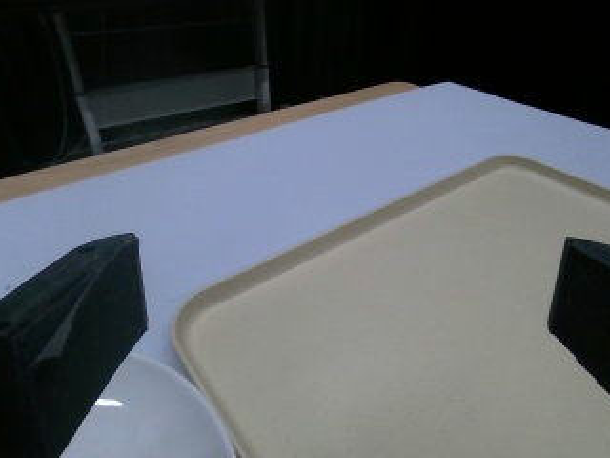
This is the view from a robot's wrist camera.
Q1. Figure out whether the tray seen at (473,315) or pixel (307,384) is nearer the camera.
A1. pixel (307,384)

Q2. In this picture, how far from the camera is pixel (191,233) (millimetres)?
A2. 340

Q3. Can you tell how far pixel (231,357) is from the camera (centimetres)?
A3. 23.7

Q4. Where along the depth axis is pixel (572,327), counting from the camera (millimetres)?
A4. 83

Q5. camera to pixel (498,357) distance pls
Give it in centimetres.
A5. 23.5

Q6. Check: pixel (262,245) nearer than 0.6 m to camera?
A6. Yep.

